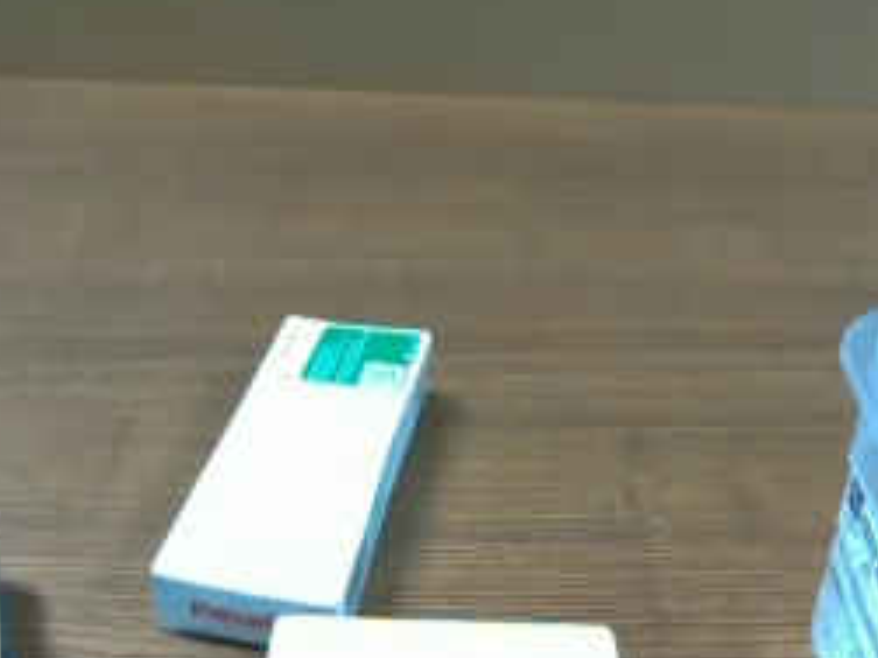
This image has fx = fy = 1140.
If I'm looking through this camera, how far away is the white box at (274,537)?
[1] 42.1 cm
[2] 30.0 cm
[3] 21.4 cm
2
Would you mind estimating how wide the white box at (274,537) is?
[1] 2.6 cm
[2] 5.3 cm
2
